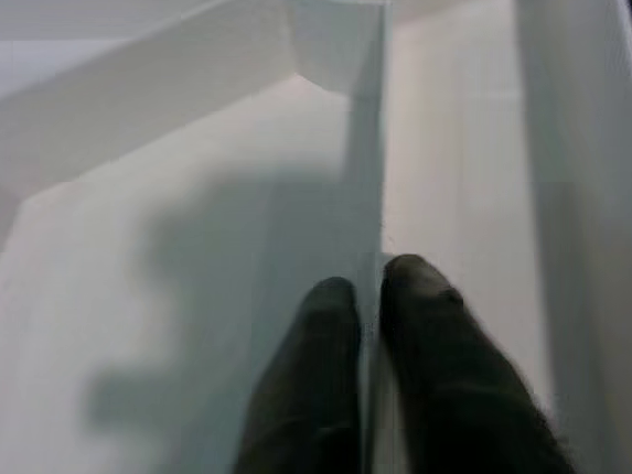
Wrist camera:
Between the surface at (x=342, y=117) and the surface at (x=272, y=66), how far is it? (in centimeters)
3.2 centimeters
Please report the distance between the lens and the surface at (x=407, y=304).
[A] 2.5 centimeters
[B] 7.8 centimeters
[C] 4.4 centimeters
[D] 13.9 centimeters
B
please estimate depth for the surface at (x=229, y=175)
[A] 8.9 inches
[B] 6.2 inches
B
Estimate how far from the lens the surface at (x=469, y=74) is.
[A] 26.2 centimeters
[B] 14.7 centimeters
B
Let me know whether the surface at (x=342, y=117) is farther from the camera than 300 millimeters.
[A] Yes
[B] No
B
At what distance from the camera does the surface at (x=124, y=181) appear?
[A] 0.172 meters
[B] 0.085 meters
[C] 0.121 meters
A
